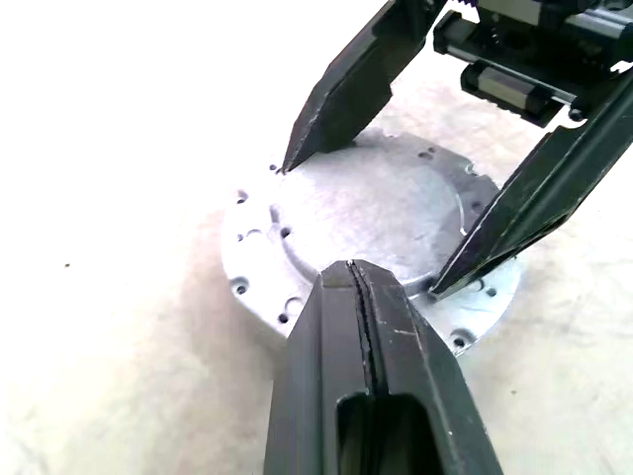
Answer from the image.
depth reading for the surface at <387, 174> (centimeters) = 15.2
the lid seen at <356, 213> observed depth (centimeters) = 14.1
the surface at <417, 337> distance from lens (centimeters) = 6.5
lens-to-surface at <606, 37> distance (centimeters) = 10.3
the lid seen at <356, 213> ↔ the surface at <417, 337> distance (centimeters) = 8.0
